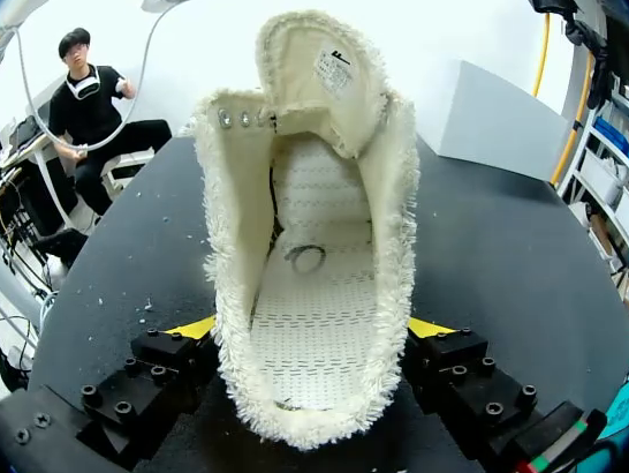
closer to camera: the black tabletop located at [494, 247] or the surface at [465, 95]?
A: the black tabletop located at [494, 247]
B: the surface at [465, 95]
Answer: A
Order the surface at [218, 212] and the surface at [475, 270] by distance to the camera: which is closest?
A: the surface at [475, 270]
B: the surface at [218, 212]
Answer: B
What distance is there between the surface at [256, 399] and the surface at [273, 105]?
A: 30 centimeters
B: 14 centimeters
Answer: B
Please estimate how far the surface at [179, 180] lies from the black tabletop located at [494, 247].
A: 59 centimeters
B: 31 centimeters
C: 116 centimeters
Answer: B
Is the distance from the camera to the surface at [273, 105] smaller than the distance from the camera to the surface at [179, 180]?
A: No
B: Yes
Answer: B
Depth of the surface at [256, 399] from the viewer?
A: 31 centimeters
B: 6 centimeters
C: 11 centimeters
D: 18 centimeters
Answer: B
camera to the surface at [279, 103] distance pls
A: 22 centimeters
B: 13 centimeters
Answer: B
